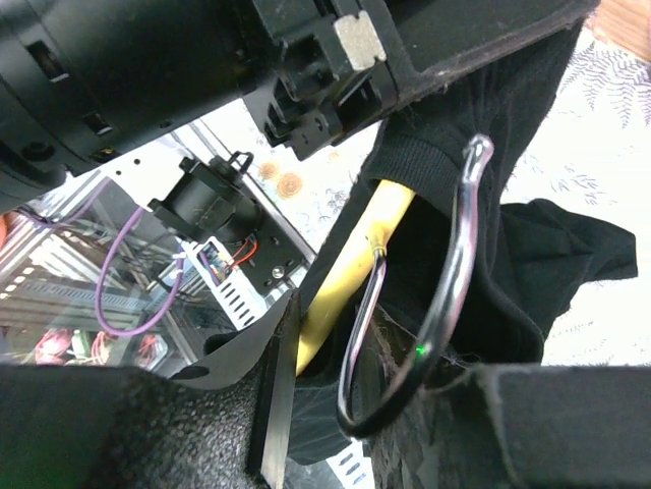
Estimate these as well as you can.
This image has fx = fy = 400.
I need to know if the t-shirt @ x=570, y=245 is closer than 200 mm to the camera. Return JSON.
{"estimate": false}
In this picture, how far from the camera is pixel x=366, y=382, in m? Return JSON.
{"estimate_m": 0.11}
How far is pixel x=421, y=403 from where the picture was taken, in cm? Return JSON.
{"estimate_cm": 4}
